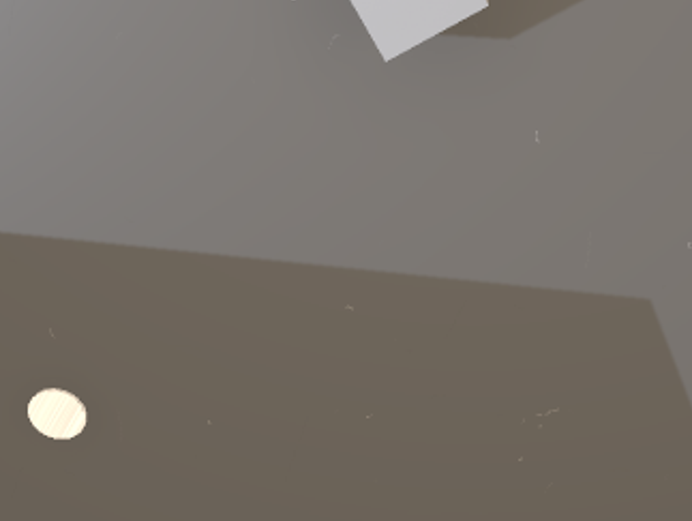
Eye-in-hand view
farther from camera: the coin at (56, 412) than the surface at (275, 22)?
[1] No [2] Yes
[2]
Camera distance of the surface at (213, 67)?
[1] 36cm [2] 20cm
[1]
Give me the range from the camera to the surface at (296, 341).
[1] 82cm [2] 39cm [3] 19cm
[2]
distance from camera to the surface at (136, 196)?
[1] 22cm [2] 7cm [3] 38cm [4] 13cm
[3]
What's the camera depth reading for the surface at (281, 221)?
[1] 161cm [2] 38cm [3] 61cm [4] 99cm
[2]
depth from camera for the surface at (435, 78)
[1] 35cm [2] 19cm
[1]
